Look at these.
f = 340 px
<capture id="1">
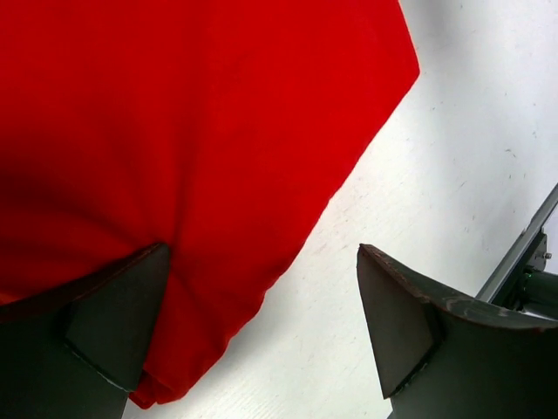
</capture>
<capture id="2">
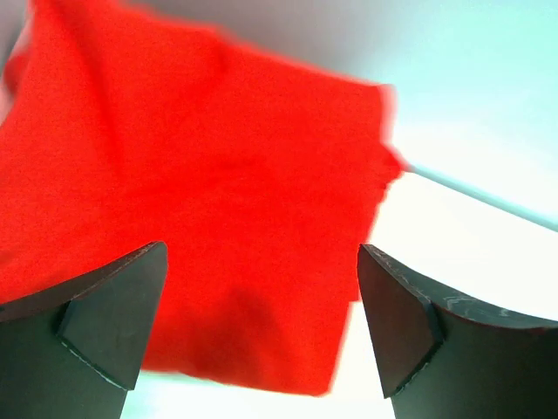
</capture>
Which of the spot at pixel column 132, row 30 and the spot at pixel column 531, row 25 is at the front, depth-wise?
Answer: The spot at pixel column 132, row 30.
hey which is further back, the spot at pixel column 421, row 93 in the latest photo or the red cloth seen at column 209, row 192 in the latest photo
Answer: The spot at pixel column 421, row 93 in the latest photo.
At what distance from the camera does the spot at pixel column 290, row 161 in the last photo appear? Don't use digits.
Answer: Ten inches.
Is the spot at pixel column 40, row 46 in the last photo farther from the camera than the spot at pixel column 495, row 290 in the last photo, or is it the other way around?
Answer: The spot at pixel column 495, row 290 in the last photo.
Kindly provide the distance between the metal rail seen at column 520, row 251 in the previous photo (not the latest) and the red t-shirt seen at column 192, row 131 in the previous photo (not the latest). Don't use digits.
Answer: Twenty inches.
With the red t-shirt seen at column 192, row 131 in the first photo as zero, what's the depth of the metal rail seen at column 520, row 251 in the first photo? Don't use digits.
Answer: Thirteen inches.
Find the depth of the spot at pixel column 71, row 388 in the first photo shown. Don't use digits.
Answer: Three inches.
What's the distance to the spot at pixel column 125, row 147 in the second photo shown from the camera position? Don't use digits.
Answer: Nine inches.
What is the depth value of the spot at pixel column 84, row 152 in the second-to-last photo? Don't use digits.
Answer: Five inches.
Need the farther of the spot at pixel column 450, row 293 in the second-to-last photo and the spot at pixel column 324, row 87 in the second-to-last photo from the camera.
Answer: The spot at pixel column 324, row 87 in the second-to-last photo.
